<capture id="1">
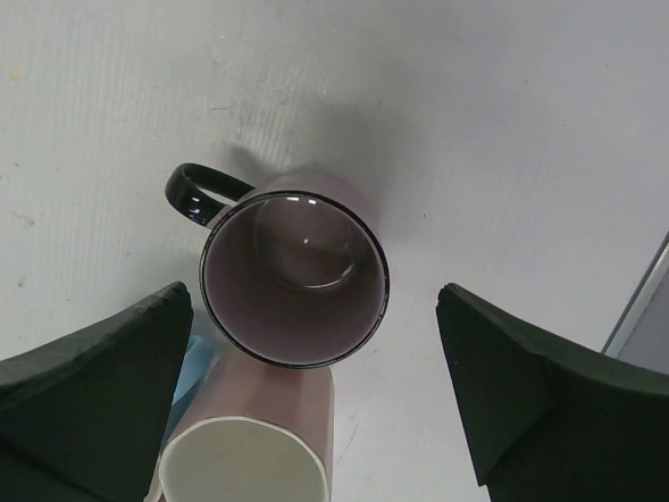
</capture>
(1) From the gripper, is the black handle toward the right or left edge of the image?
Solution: Left
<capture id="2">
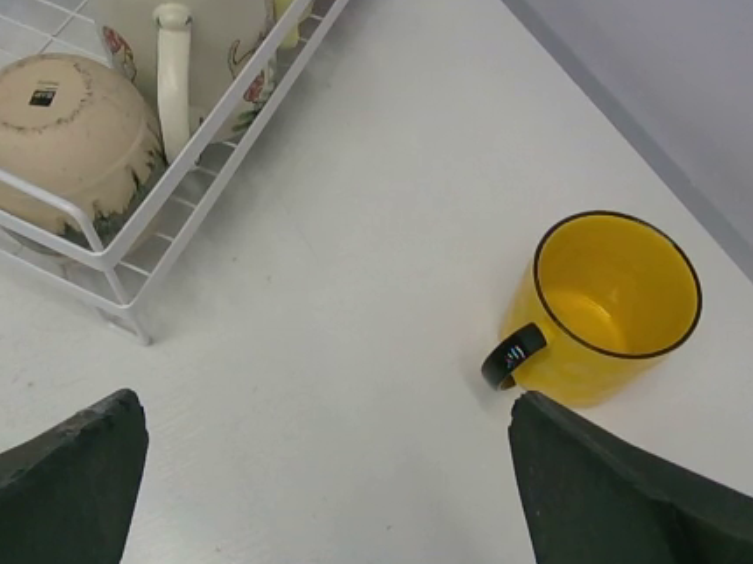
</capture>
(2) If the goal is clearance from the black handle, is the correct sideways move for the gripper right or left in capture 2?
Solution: Left
